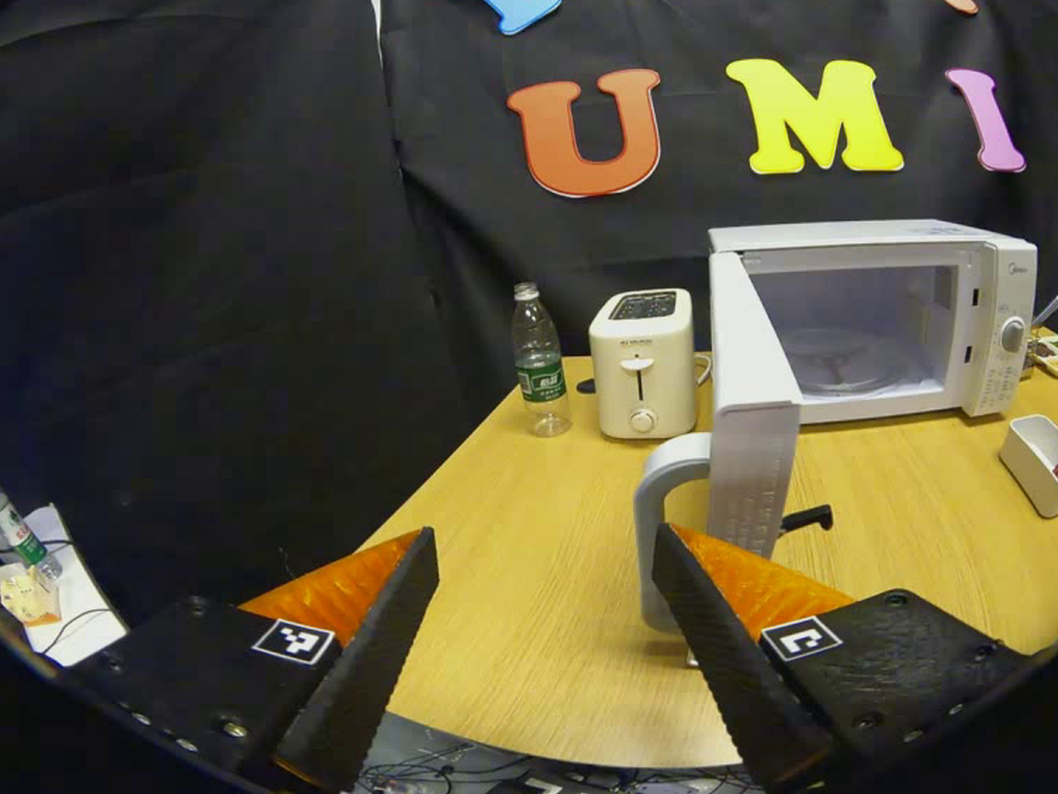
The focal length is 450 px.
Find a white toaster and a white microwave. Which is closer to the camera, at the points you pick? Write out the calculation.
White toaster: at (643, 334), depth: about 48.0 cm
White microwave: at (868, 313), depth: about 53.5 cm
Compare the depths: 48.0 < 53.5
Closer to the camera: white toaster
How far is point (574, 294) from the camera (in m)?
0.869
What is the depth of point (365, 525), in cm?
79.8
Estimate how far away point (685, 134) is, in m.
0.755
